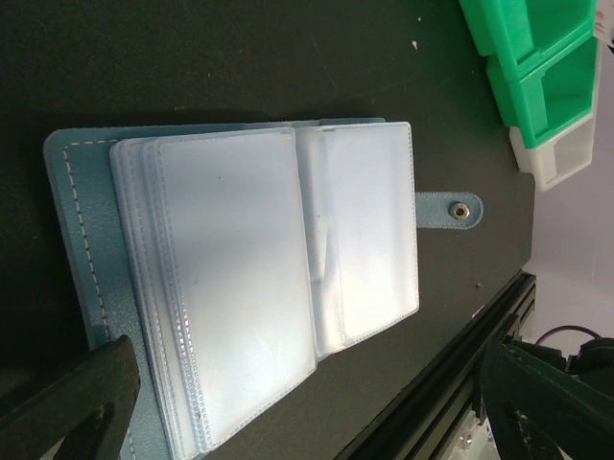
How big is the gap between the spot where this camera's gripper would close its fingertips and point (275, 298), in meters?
0.038

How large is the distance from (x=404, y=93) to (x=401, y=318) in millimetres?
130

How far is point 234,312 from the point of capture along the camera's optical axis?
11.7cm

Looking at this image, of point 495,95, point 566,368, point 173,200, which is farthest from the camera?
point 566,368

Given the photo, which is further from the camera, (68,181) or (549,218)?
(549,218)

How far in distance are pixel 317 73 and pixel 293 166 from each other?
51mm

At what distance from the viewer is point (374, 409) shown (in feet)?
0.727

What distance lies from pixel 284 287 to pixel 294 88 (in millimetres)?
78

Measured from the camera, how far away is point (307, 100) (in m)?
0.155

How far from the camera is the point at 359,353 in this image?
203 millimetres

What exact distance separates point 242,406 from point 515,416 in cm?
8.0

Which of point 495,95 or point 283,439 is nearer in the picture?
point 283,439

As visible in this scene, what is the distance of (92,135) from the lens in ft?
0.295

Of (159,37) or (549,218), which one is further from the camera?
(549,218)

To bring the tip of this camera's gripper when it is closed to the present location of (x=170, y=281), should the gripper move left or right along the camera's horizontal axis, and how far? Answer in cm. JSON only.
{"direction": "left", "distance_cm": 3.7}

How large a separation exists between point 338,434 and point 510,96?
1.082 feet

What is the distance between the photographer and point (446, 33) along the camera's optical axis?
0.877 ft

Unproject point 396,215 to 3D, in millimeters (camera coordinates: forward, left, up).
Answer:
(174, -41, 8)

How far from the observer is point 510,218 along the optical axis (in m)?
0.483

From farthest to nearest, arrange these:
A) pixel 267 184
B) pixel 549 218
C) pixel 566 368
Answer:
pixel 549 218 > pixel 566 368 > pixel 267 184

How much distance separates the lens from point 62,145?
8.4 cm

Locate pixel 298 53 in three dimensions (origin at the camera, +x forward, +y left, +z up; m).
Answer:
(0.148, 0.004, 0.071)

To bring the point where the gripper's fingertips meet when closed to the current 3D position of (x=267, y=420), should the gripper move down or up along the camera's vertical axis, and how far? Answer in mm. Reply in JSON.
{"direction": "down", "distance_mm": 41}

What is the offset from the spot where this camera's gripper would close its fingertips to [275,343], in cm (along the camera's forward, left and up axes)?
(3.6, 1.2, -0.6)

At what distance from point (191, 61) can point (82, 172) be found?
4.8 centimetres

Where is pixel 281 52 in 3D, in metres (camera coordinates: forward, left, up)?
(0.141, 0.010, 0.068)

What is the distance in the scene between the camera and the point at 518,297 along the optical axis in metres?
0.554
